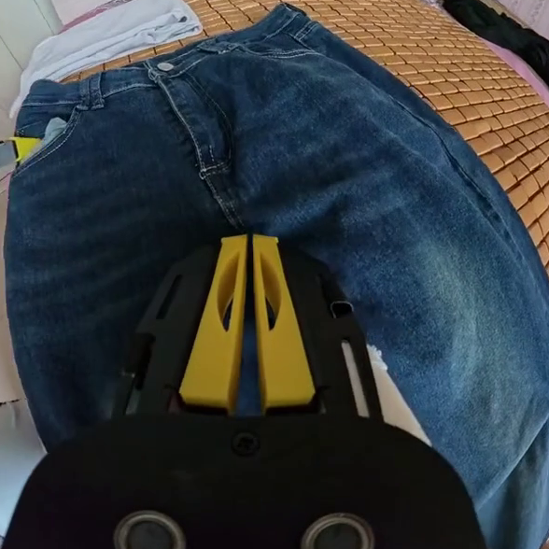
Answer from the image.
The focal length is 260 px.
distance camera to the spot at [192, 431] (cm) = 4.9
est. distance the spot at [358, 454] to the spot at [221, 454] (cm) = 2.8
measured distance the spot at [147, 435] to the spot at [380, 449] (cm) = 4.9
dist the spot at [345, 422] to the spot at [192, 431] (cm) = 3.3
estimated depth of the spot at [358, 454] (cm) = 4.7
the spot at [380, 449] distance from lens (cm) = 4.8
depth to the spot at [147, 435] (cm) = 4.7
